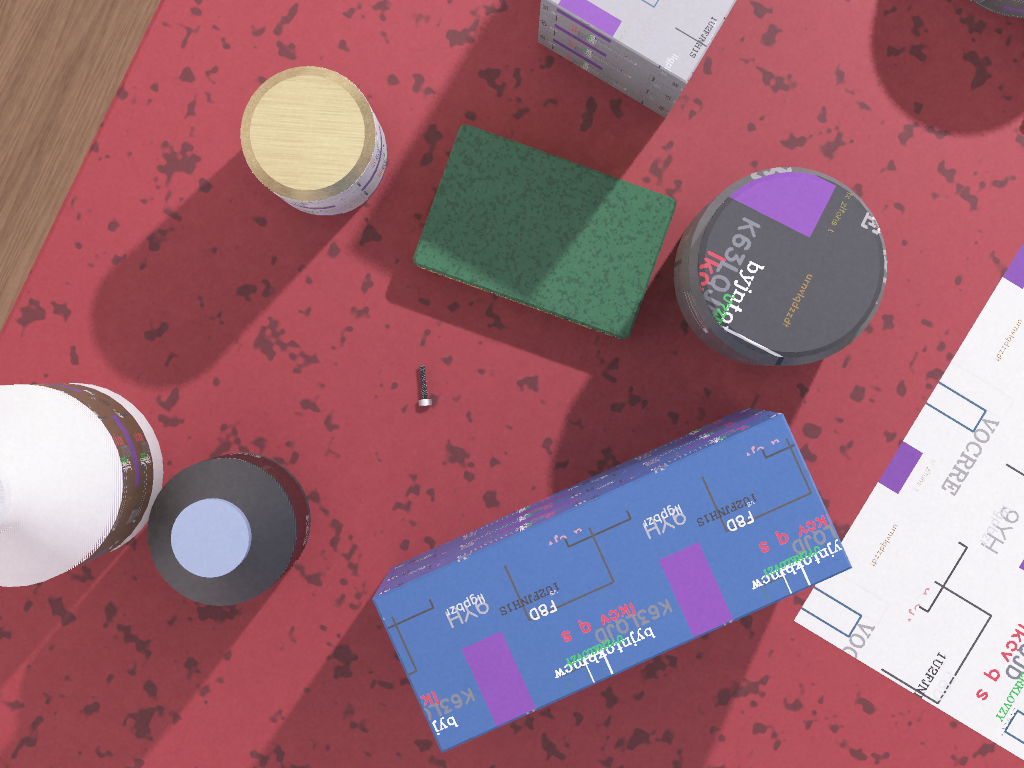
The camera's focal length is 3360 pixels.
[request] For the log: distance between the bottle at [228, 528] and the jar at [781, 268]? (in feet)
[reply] 0.8
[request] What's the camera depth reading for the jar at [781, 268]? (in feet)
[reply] 4.3
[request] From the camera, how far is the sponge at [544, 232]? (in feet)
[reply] 4.7
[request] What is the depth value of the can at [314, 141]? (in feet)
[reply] 4.3
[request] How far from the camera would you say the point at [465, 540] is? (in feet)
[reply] 4.5
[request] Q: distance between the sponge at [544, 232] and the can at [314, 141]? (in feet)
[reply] 0.5
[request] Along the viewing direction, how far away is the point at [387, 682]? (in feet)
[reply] 4.8
